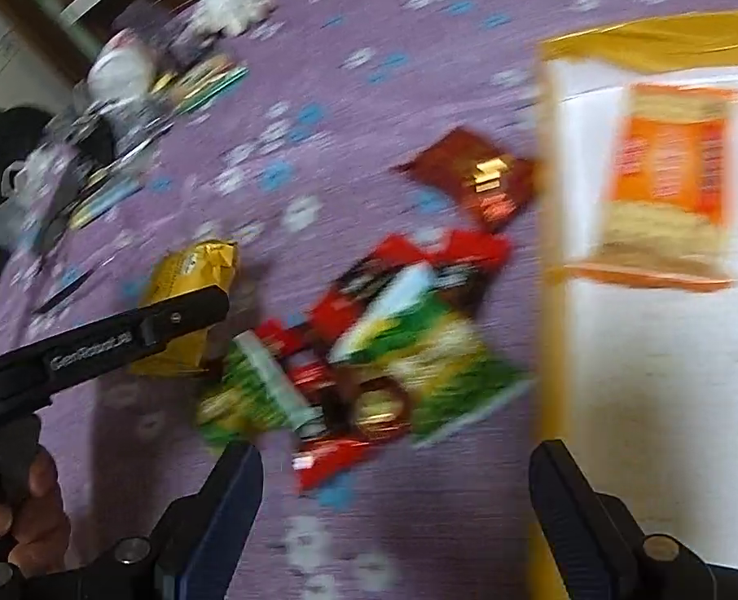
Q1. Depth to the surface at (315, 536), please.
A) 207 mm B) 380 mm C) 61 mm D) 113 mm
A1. A

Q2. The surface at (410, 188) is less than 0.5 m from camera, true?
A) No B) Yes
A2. B

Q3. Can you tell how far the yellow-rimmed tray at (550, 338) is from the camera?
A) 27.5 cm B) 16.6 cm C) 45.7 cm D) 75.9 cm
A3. B

